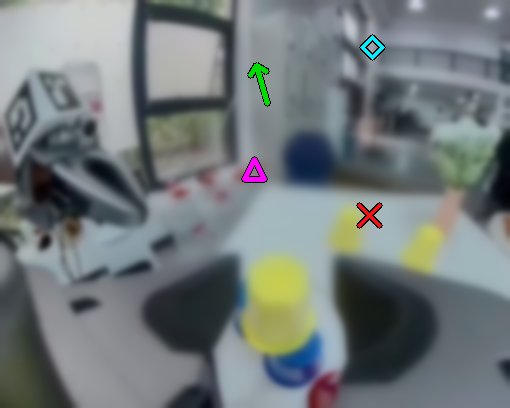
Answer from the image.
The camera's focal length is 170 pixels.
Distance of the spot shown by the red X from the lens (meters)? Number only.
0.41
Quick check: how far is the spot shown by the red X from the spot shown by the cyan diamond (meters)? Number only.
6.81
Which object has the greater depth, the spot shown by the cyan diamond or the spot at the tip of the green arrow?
spot shown by the cyan diamond
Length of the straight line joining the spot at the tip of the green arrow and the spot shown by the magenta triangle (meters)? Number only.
0.98
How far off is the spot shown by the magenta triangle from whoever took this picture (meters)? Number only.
1.58
